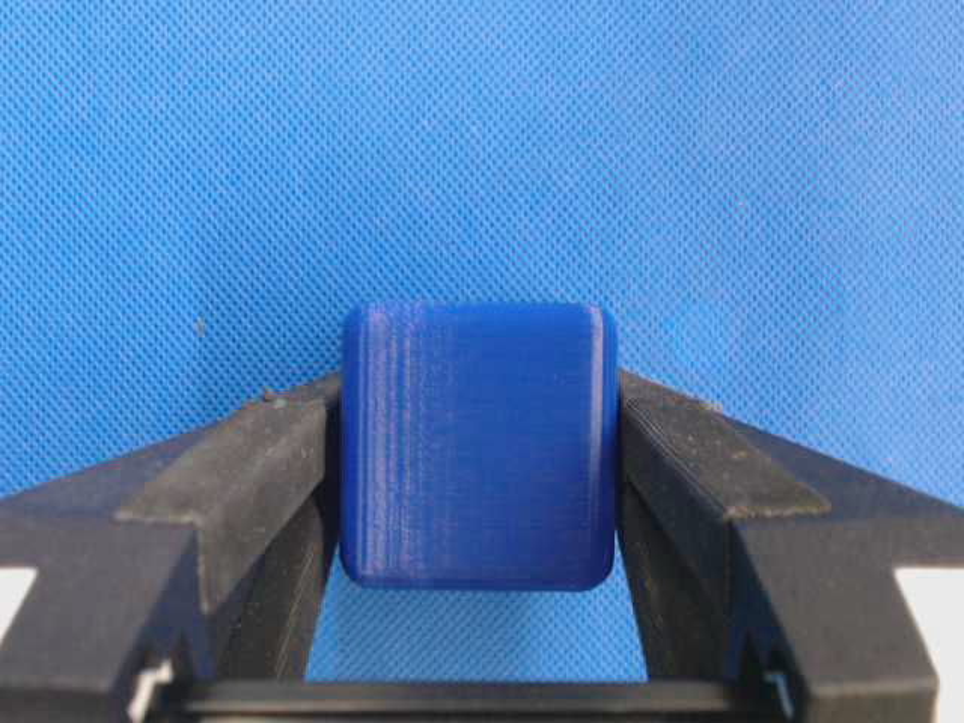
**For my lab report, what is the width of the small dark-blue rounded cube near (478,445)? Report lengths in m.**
0.038 metres or so.

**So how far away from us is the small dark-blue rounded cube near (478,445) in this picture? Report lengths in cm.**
Roughly 13.0 centimetres from the viewpoint.

